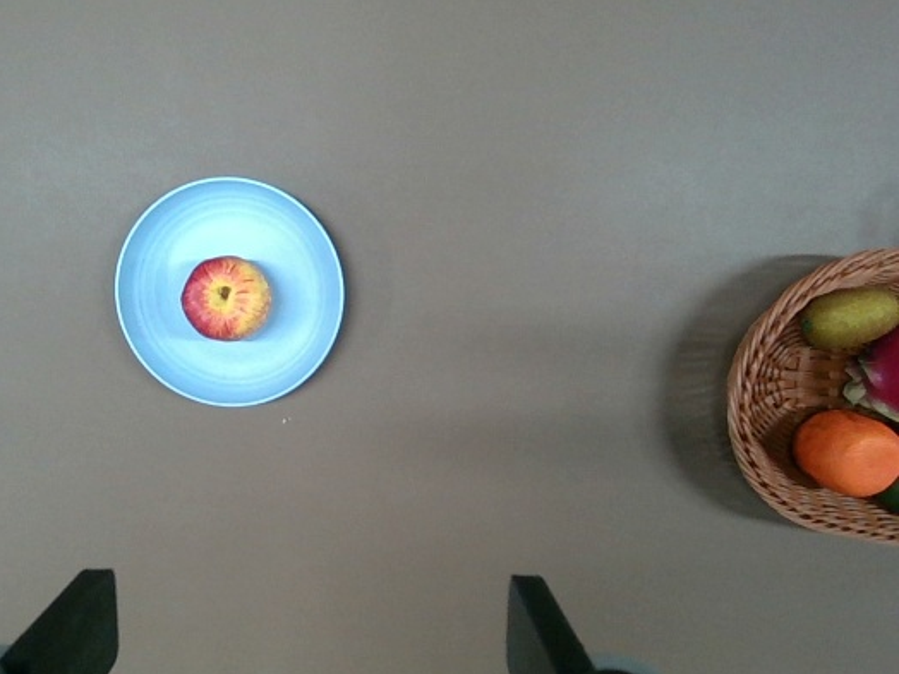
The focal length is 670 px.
Is the small red-and-yellow apple within a radius of 0.73 m around the gripper fingertips?
=> yes
